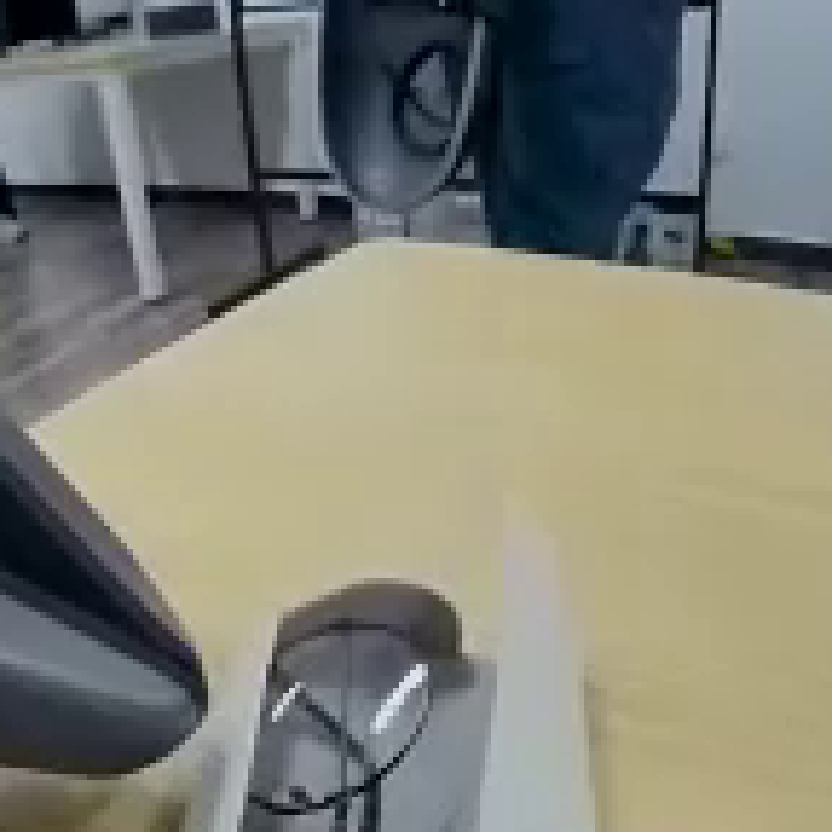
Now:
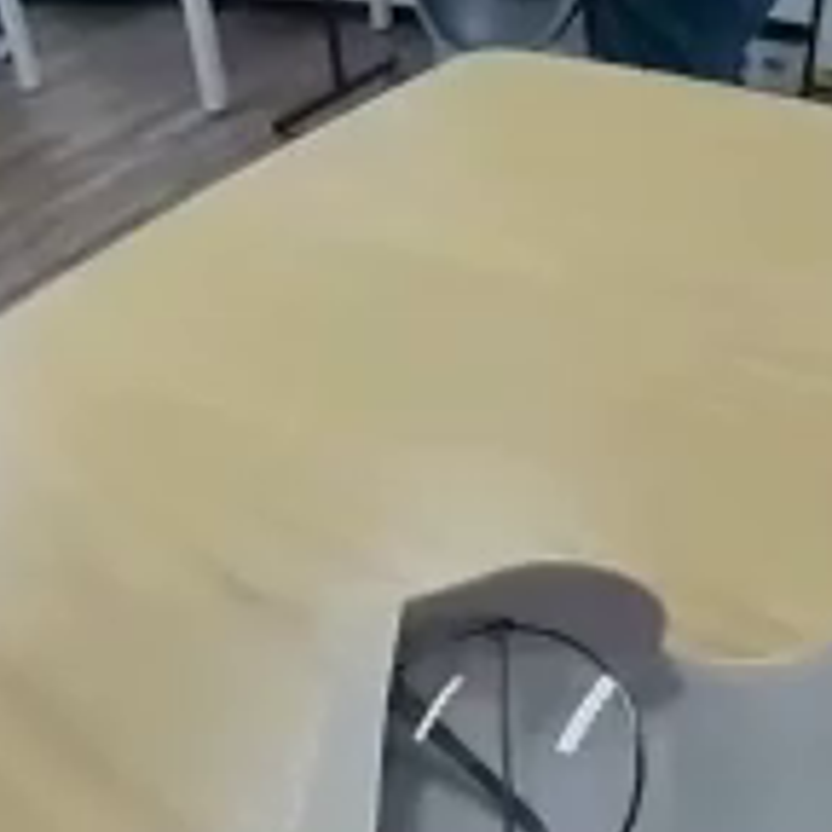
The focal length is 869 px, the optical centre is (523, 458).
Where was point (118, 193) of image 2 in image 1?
[64, 373]
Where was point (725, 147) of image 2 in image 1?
[558, 304]
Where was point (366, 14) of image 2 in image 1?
[294, 205]
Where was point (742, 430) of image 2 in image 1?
[541, 499]
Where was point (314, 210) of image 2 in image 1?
[233, 367]
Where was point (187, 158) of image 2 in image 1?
[127, 340]
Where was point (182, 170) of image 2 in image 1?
[122, 350]
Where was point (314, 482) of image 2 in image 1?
[228, 549]
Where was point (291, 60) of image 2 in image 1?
[224, 249]
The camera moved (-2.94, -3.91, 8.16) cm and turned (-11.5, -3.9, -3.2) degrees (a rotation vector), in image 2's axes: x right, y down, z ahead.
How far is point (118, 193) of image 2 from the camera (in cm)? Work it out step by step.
Same point in image 1: (64, 373)
Lens distortion: too large to triangulate
Estimated depth ≈ 205.4 cm
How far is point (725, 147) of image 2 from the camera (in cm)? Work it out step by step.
Same point in image 1: (558, 304)
Lens distortion: too large to triangulate
Estimated depth ≈ 35.5 cm
